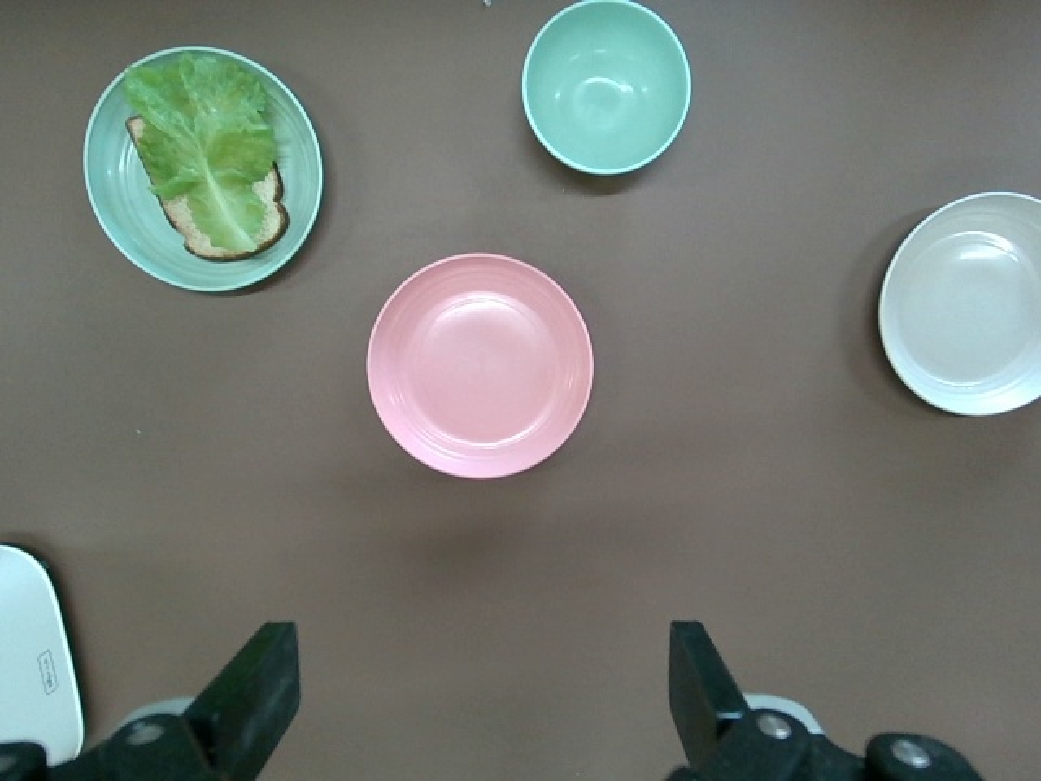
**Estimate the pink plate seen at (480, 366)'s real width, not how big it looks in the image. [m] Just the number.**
0.200

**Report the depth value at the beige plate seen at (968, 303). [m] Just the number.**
0.573

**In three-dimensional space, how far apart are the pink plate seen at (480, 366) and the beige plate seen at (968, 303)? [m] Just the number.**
0.451

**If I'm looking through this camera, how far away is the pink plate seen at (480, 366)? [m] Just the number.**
0.575

